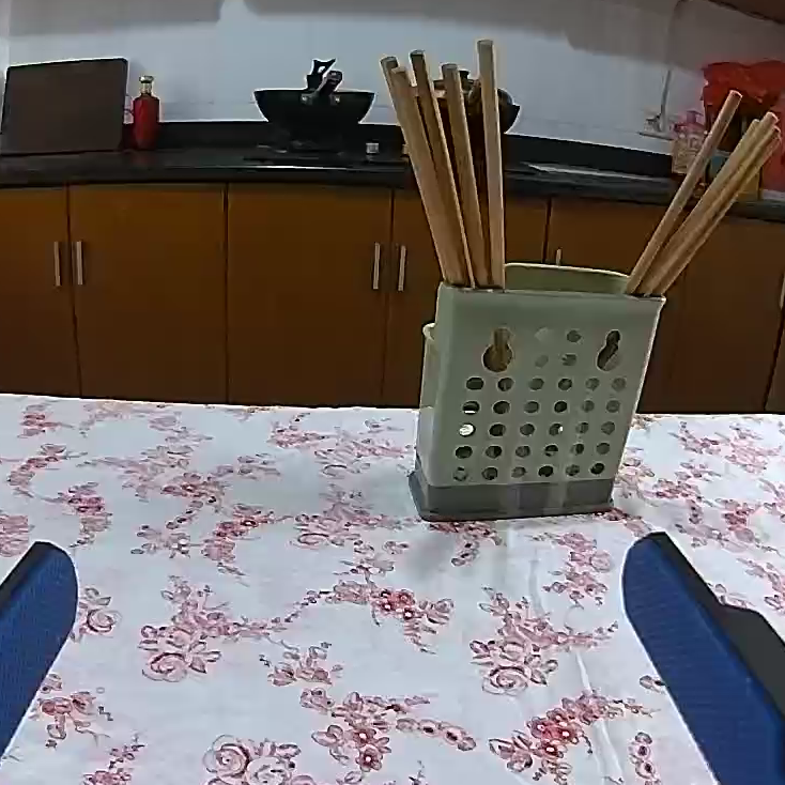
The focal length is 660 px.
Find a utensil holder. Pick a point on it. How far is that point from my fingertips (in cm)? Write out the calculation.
Where the fingertips would meet: pixel (350, 527), depth ~ 13.1 cm
Utensil holder: pixel (534, 371), depth ~ 35.0 cm
Ahead = object depth - fingertip depth = 35.0 - 13.1 = 21.9 cm
Right of the fingertips ~ 10.0 cm
Down from the fingertips ~ -2.6 cm
Straight-line distance = sqrt(ahead**2 + right**2 + down**2) = sqrt(21.9**2 + 10.0**2 + (-2.6)**2) = 24.2 cm
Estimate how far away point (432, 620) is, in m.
0.293
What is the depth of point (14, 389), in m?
1.532
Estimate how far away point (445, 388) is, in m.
0.351
